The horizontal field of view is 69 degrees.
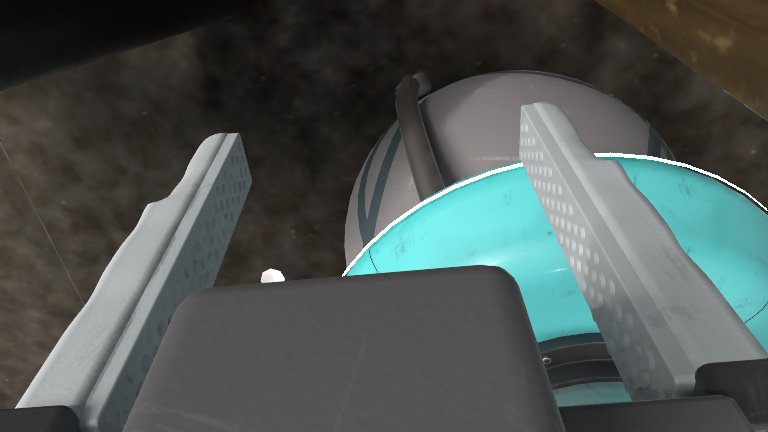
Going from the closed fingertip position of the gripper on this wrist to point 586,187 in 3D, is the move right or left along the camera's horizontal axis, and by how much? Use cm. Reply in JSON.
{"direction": "right", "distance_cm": 4.4}

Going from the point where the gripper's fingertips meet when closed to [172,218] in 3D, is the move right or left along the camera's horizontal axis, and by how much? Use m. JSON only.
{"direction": "left", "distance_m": 0.046}

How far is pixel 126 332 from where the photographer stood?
9.6 centimetres

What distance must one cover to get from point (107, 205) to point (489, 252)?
0.608m

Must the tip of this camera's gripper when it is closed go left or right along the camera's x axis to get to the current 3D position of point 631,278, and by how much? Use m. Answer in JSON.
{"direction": "right", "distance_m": 0.042}

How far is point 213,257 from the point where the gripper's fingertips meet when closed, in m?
0.061

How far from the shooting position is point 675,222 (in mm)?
320

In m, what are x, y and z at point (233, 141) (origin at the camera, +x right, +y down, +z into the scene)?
(-0.042, -0.021, 0.159)

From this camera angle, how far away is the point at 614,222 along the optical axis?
10.7 centimetres

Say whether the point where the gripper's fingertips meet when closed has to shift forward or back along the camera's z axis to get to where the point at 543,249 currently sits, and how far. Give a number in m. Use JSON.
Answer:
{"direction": "forward", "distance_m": 0.148}

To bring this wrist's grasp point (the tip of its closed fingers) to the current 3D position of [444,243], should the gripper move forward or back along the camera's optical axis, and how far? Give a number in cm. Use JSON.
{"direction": "forward", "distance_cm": 17.0}

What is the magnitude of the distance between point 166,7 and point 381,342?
0.432 metres

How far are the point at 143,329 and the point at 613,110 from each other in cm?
45.4

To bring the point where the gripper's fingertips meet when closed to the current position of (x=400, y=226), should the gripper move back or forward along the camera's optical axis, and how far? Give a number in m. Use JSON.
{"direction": "forward", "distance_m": 0.193}

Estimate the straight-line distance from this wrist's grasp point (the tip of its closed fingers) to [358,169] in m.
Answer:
0.561

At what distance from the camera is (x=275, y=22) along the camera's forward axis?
625 mm

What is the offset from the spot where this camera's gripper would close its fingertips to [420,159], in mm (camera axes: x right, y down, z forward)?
(27, -20, 243)

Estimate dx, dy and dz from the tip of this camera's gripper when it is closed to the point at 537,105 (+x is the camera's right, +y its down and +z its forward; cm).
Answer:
(4.3, -1.0, -1.0)

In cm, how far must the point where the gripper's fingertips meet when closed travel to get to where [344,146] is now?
54.7

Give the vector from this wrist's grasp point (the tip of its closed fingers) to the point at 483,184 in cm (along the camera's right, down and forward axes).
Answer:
(6.1, 0.2, 17.6)
